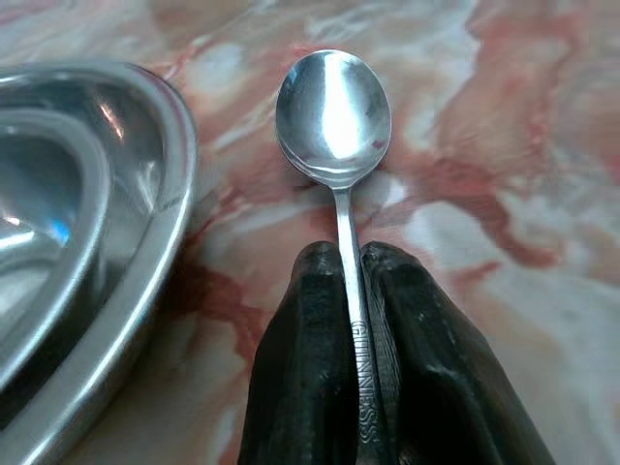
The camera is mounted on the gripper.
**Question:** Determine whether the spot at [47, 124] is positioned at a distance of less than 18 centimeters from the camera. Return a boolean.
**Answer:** true

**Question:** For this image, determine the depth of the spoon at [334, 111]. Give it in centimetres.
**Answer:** roughly 14.0 centimeters

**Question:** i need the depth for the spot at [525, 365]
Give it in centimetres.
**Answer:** roughly 9.2 centimeters

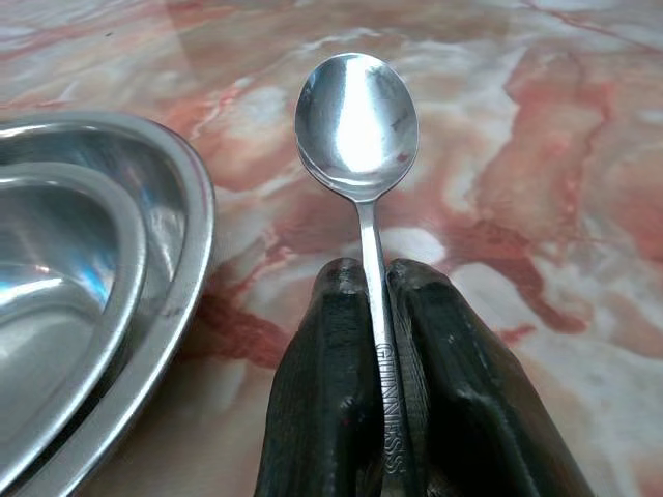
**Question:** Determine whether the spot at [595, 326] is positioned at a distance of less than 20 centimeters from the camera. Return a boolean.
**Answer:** true

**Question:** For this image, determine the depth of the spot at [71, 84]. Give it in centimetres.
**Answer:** roughly 30.9 centimeters

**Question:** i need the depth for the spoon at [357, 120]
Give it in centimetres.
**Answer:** roughly 14.0 centimeters

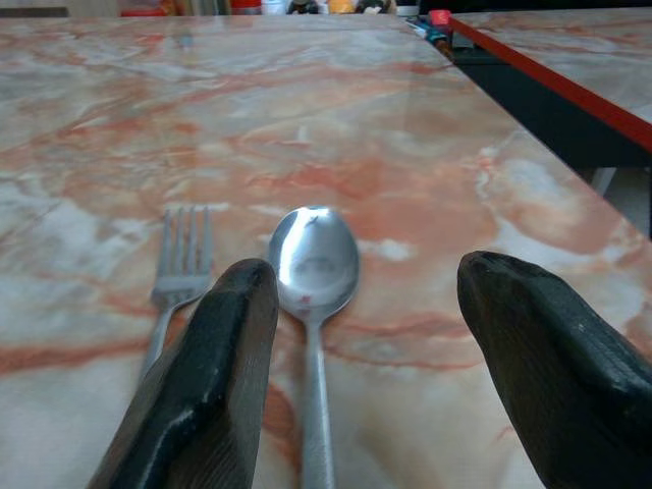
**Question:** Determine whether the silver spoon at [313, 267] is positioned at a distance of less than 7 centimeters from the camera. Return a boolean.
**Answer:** false

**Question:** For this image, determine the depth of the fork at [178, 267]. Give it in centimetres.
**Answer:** roughly 19.3 centimeters

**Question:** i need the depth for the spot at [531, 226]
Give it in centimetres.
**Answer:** roughly 21.8 centimeters

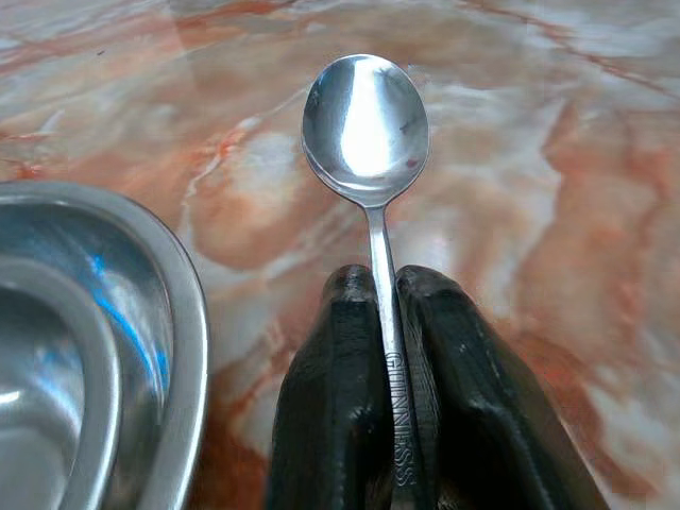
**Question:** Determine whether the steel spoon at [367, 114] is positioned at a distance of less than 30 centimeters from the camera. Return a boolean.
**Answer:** true

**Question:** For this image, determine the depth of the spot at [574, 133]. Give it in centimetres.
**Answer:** roughly 21.4 centimeters

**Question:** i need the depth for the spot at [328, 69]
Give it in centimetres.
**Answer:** roughly 14.4 centimeters

